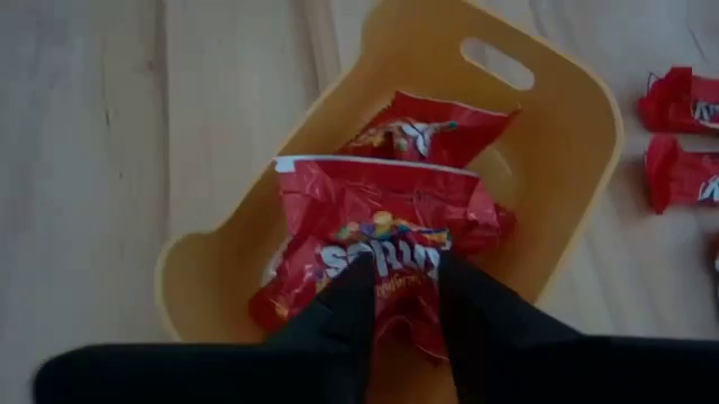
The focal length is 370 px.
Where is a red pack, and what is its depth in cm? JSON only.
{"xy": [680, 101], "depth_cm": 18.0}
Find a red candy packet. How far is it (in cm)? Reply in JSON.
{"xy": [400, 211], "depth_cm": 12.2}
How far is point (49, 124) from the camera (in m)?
0.19
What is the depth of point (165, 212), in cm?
17.5
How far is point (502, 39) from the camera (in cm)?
14.0
